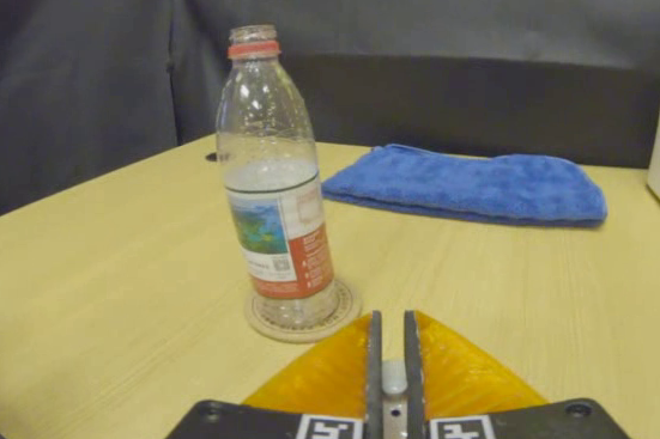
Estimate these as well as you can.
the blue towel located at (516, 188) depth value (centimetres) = 46.9
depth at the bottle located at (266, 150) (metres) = 0.219
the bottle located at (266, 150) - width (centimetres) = 5.9
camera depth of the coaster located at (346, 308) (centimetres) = 28.4
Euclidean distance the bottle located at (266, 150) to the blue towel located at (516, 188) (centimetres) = 34.1
